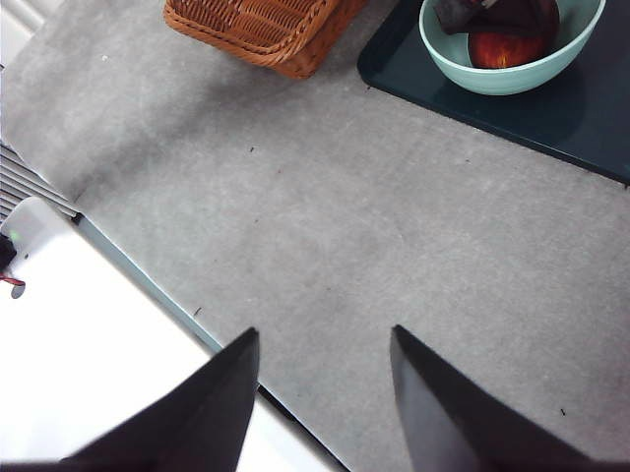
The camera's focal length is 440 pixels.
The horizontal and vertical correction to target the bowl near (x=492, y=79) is one hundred thirteen millimetres to the right and sixty-one millimetres up.
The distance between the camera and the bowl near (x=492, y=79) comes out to two hundred ninety-nine millimetres.
